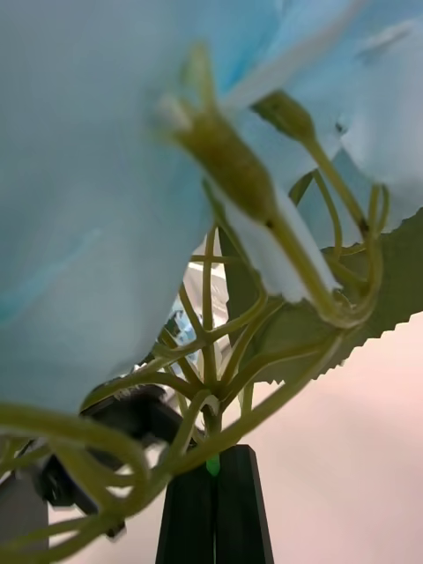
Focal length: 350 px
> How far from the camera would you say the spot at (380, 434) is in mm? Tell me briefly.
About 410 millimetres from the camera.
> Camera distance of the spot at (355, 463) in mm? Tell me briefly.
Depth: 400 millimetres.
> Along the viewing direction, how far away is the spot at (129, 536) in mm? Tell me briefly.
Approximately 498 millimetres.
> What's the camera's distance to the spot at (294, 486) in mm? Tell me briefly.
Looks like 418 millimetres.
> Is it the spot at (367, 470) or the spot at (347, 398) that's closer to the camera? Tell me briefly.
The spot at (367, 470), it seems.
